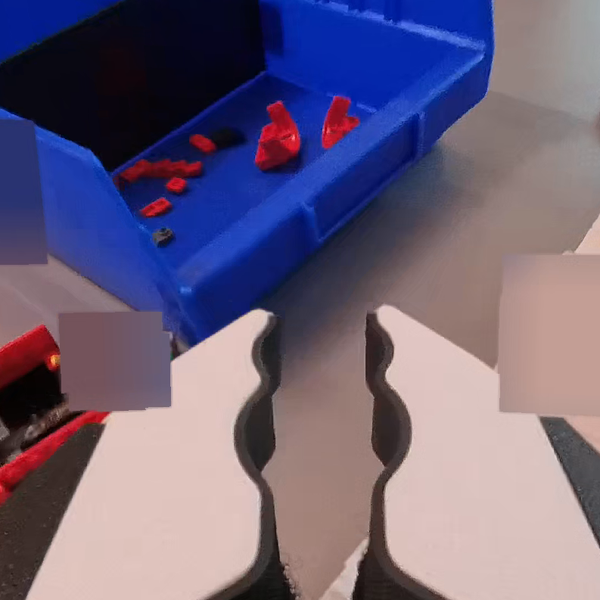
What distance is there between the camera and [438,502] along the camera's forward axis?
7.7 cm

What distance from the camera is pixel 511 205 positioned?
0.983ft

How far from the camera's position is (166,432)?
92 millimetres

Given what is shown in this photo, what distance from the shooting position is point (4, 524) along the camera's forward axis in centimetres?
7.7

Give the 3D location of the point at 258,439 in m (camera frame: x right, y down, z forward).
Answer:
(-0.007, 0.024, 0.100)

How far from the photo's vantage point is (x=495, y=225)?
0.290m

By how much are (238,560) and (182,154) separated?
12.08 inches

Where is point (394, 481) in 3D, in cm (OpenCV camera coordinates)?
(1.3, 2.5, 8.1)

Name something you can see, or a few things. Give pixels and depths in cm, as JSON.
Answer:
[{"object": "black divider", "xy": [141, 57], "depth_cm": 33.0}, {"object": "bin", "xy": [343, 193], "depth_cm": 25.3}]

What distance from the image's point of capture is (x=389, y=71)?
343 mm

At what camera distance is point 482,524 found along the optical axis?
0.241 feet

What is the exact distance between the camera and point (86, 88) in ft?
1.038
